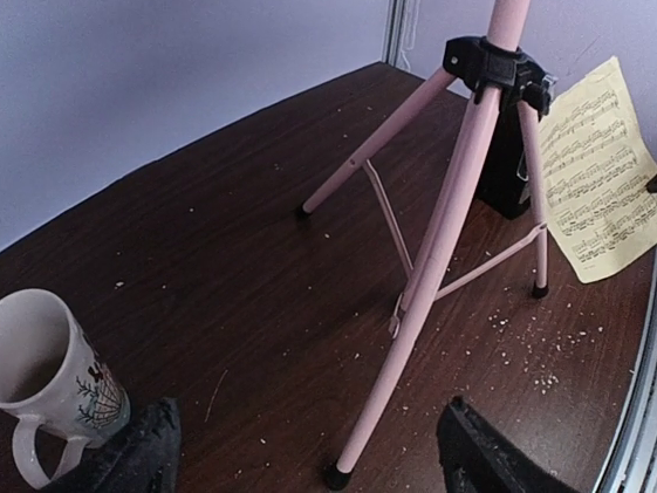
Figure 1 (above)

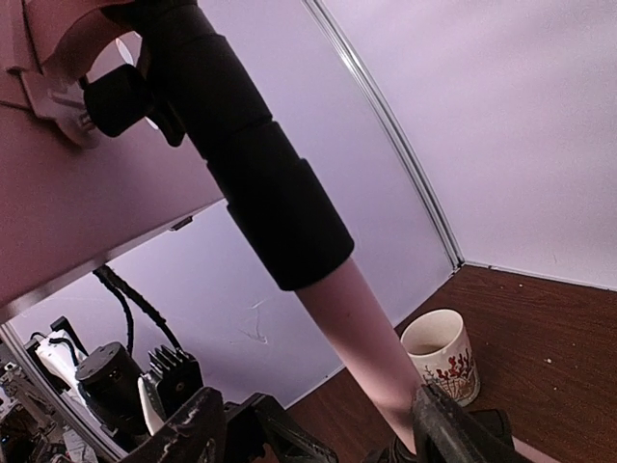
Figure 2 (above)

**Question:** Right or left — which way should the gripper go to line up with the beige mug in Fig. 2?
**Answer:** right

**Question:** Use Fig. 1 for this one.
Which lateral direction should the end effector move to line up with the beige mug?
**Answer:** left

